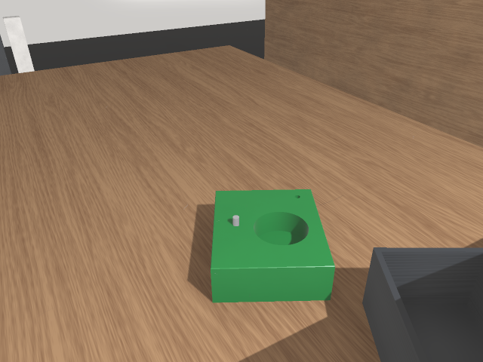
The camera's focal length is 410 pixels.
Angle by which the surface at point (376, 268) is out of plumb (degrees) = 1
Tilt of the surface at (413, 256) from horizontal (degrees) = 90
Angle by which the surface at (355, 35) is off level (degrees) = 90
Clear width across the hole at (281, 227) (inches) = 2
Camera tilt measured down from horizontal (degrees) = 31
